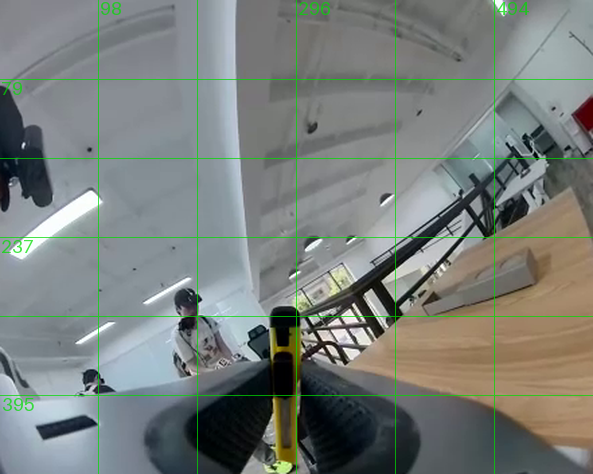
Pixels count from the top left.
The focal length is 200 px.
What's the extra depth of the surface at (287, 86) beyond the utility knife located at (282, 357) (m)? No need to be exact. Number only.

2.5

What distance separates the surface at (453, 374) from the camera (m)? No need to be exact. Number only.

0.3

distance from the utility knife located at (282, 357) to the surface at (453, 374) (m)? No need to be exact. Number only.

0.5

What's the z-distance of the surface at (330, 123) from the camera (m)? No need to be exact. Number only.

3.7

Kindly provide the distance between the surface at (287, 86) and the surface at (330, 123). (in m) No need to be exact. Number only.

1.4

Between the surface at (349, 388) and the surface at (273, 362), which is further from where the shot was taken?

surface at (273, 362)

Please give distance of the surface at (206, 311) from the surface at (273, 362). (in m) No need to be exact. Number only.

5.8

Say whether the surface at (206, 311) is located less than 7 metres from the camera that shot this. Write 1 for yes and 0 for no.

1

